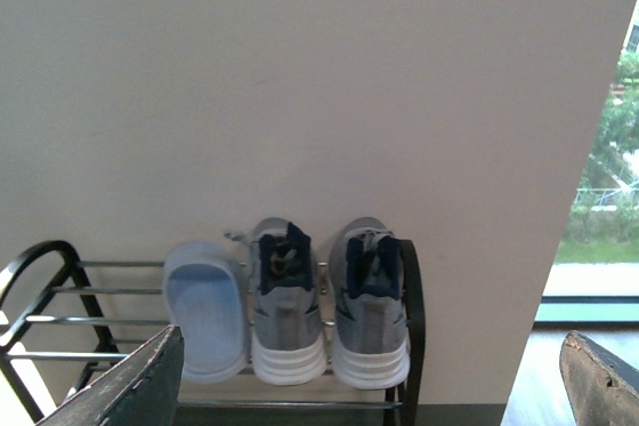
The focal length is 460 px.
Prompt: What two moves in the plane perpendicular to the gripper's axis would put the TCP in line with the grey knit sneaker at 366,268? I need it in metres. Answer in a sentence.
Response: Aligning the claw with the grey knit sneaker at 366,268 in the gripper frame takes 0.025 metres to the right and 0.206 metres down.

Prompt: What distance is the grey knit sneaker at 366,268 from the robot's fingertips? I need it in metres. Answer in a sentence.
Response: The grey knit sneaker at 366,268 sits 0.398 metres from the gripper's fingertips.

